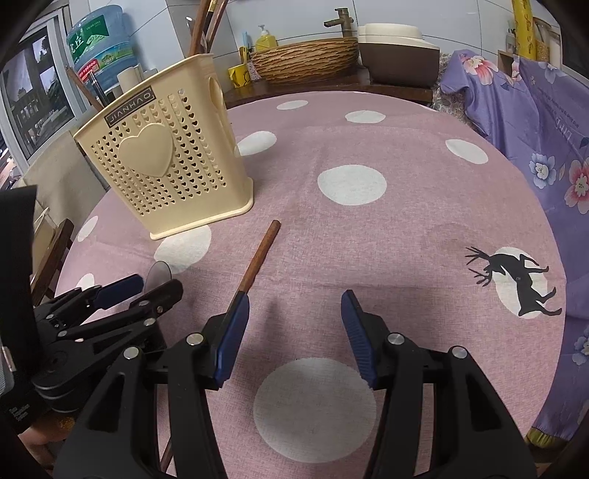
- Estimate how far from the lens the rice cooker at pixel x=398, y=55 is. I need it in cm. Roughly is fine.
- 38 cm
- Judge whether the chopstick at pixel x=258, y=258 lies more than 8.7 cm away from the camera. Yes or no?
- Yes
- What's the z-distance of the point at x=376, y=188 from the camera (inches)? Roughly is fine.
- 8 in
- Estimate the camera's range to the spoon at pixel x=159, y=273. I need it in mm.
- 193 mm
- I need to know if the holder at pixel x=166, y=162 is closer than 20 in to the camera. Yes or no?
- Yes
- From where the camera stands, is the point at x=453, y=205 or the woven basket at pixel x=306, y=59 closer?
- The point at x=453, y=205
